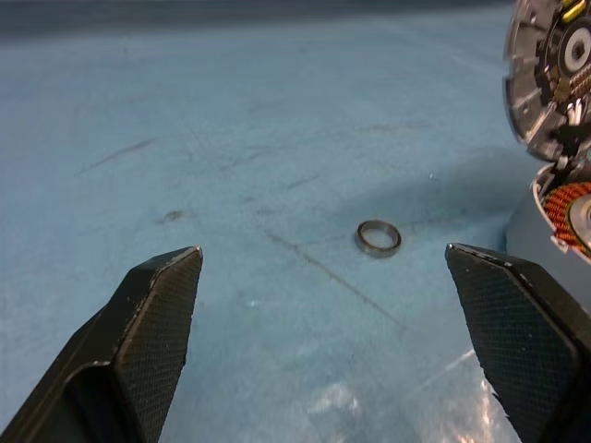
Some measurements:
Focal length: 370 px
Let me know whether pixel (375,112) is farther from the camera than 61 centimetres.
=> No
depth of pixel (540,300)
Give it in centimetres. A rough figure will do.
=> 7 centimetres
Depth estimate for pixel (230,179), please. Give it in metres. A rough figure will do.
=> 0.19 metres
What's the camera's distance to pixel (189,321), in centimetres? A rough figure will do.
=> 10 centimetres
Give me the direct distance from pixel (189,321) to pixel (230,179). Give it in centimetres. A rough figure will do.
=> 10 centimetres
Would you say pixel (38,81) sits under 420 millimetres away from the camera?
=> Yes
